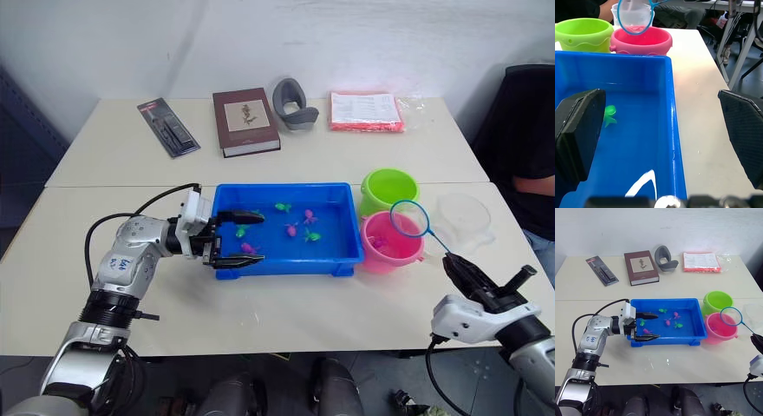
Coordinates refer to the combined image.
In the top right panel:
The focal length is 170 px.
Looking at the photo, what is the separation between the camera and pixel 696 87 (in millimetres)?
360

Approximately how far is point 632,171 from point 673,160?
2.90 inches

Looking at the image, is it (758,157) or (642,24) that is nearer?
(758,157)

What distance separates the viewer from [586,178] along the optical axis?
0.224 feet

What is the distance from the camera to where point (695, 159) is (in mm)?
223

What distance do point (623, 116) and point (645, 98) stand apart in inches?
2.15

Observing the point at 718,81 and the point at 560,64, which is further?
the point at 718,81

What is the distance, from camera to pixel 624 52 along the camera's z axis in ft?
0.926

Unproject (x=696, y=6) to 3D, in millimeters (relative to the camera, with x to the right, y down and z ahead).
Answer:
(228, -590, 1032)

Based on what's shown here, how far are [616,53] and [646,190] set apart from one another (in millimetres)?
218

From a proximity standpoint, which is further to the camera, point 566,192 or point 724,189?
point 724,189

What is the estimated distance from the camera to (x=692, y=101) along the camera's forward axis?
0.320m

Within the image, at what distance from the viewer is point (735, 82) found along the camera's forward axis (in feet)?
5.399

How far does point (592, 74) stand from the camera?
28.4 centimetres

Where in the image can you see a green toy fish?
(609, 115)

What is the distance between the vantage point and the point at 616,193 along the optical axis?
6.83 inches

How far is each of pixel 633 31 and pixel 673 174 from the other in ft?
0.950

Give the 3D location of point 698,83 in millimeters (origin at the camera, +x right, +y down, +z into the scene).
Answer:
(87, -45, 373)
